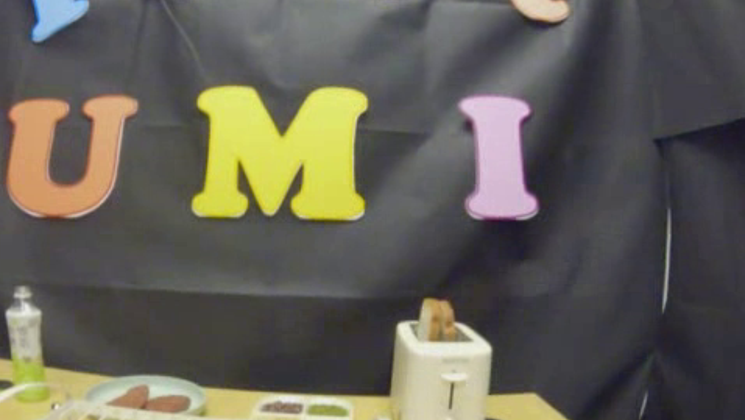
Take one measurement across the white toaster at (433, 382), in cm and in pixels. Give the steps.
True span ≈ 13.7 cm
Edge pixels: (392, 380), (489, 386)
Span in the image = √((489 - 392)² + (386 - 380)²) = 97 px
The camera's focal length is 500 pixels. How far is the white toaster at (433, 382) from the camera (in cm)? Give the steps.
Distance from the camera = focal length · true span / span in the image = 500 · 13.7 / 97 = 70.6 cm
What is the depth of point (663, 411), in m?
0.91
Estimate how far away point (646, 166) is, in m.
1.01
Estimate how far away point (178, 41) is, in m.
0.95
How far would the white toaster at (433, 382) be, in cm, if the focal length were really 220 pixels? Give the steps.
Distance from the camera = focal length · true span / span in the image = 220 · 13.7 / 97 = 31.1 cm
